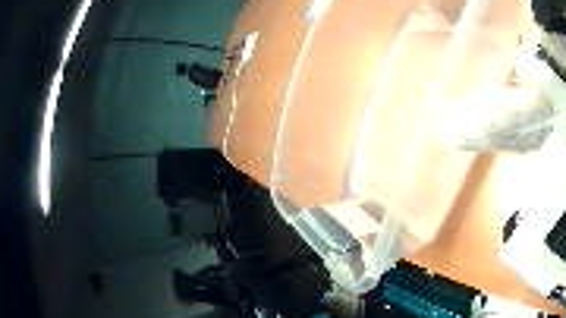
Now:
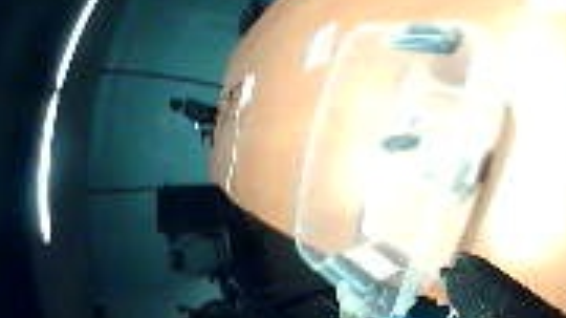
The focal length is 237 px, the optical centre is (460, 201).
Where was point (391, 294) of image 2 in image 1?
[368, 253]
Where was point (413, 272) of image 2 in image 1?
[390, 224]
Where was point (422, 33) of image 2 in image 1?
out of view
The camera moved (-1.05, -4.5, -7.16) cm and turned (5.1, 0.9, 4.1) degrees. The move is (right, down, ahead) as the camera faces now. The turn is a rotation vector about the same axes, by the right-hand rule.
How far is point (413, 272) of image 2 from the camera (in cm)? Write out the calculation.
Match in image 1: (390, 224)
Lens distortion: small
With the camera's turn undone = (390, 224) rotated by (-5.1, -0.9, -4.1) degrees = (388, 251)
Shift in x = 388 - 413 = -25 px
Pixels from centre = 388 - 460 = -72 px
Depth = (focal length · move right - pixels from centre · move ahead) / shift = (237 · (-1.05) - (-72) · (-7.16)) / (-25) = (-248.85 - 515.52) / (-25) = -764.37 / (-25) = 30.6 cm
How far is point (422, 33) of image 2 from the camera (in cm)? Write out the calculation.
Match in image 1: out of view, so can't triangulate
Estimated depth ≈ 31.4 cm
